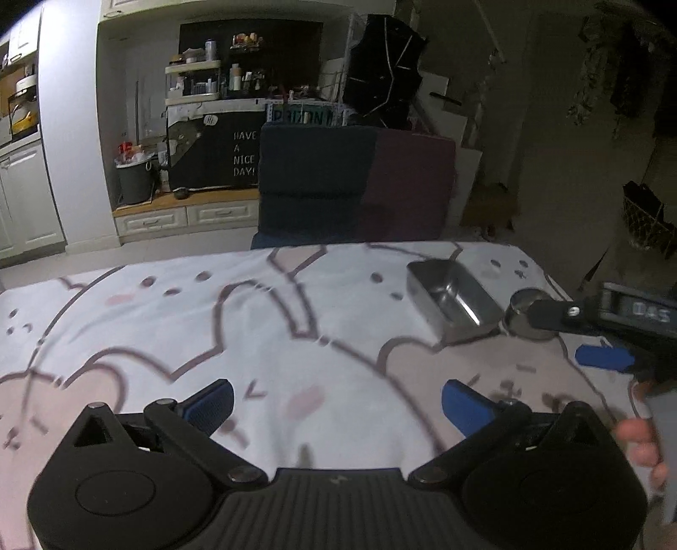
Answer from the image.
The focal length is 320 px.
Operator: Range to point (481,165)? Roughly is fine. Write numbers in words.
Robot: Two hundred fifty-two centimetres.
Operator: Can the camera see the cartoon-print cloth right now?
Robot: Yes.
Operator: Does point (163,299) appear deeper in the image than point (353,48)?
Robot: No.
